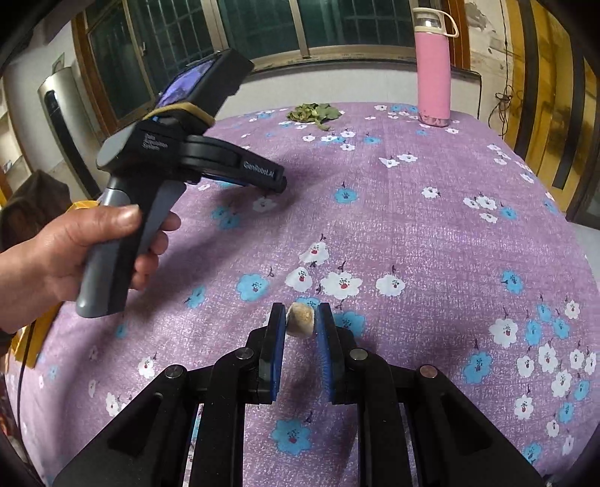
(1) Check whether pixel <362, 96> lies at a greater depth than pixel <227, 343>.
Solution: yep
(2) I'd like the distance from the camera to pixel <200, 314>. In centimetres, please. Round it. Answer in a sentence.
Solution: Pixel <200, 314> sits about 15 cm away.
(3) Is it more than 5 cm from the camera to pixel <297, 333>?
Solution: yep
